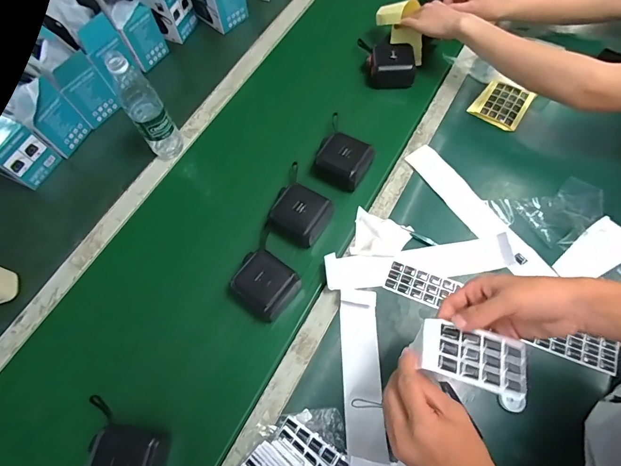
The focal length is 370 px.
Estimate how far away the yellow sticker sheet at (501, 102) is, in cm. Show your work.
Endpoints: (480, 93), (524, 114)
Real size ≈ 10.2 cm
Apparent size = √((524 − 480)² + (114 − 93)²) = 49 px
Depth = focal length × real size / apparent size = 370 × 10.2 / 49 = 77.0 cm
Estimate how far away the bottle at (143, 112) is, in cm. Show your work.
Endpoints: (110, 51), (174, 157)
Real size ≈ 22.9 cm
Apparent size = √((174 − 110)² + (157 − 51)²) = 124 px
Depth = focal length × real size / apparent size = 370 × 22.9 / 124 = 68.3 cm
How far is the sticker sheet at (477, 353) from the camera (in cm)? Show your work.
Endpoints: (415, 341), (525, 372)
Real size ≈ 11.8 cm
Apparent size = √((525 − 415)² + (372 − 341)²) = 114 px
Depth = focal length × real size / apparent size = 370 × 11.8 / 114 = 38.3 cm
